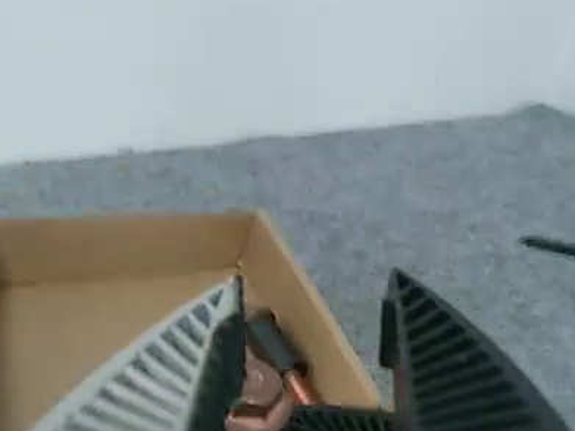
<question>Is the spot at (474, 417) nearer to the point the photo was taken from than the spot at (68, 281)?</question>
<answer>Yep.</answer>
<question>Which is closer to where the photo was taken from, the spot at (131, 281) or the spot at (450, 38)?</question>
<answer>The spot at (131, 281).</answer>
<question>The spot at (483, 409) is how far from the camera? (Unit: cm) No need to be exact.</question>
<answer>Around 9 centimetres.</answer>
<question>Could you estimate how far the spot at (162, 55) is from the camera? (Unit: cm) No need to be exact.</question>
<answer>Around 49 centimetres.</answer>
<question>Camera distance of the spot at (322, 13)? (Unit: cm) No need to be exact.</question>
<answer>Around 54 centimetres.</answer>
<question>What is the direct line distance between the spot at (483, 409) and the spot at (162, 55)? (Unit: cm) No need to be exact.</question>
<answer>Around 45 centimetres.</answer>
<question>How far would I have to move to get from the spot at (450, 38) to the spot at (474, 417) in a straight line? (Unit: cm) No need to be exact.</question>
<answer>Around 58 centimetres.</answer>
